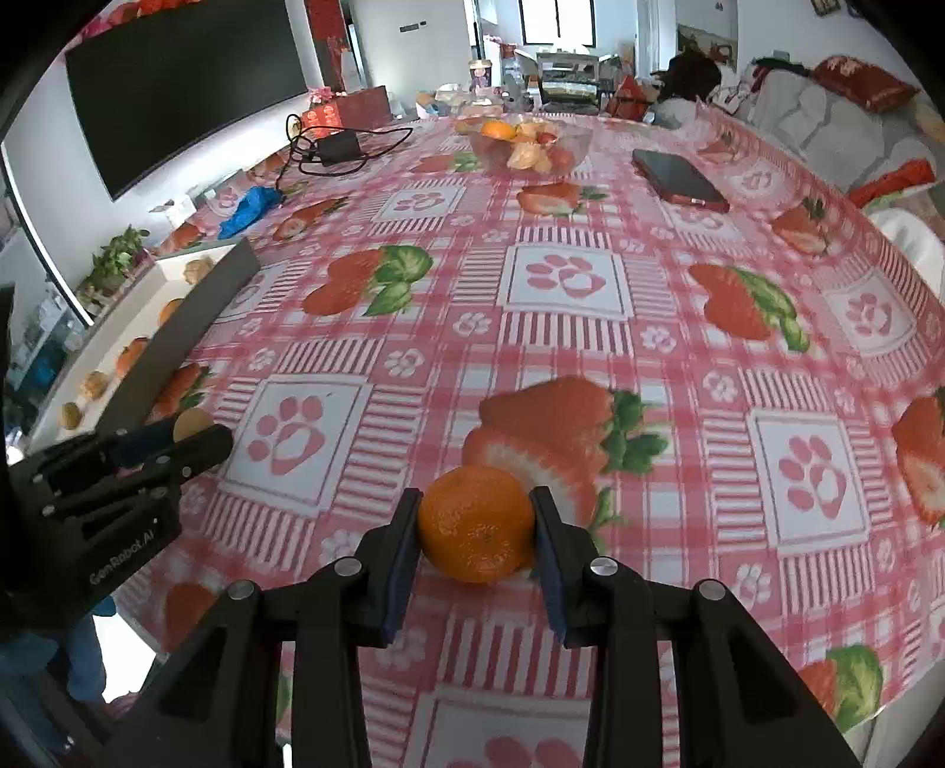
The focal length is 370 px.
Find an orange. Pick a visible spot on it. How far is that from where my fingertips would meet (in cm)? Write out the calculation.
Where the fingertips would meet: pixel (479, 503), depth ≈ 12.9 cm
Orange: pixel (477, 516), depth ≈ 9.3 cm
Forward = object depth − fingertip depth = 9.3 − 12.9 = -3.6 cm
Right of the fingertips ≈ -0.1 cm
Down from the fingertips ≈ -0.7 cm
Total distance = √(forward² + right² + down²) = √((-3.6)² + (-0.1)² + (-0.7)²) = 3.7 cm
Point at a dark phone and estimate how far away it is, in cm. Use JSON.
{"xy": [674, 177], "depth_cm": 28.3}
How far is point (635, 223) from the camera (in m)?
0.24
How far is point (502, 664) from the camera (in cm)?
9.5
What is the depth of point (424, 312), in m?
0.20
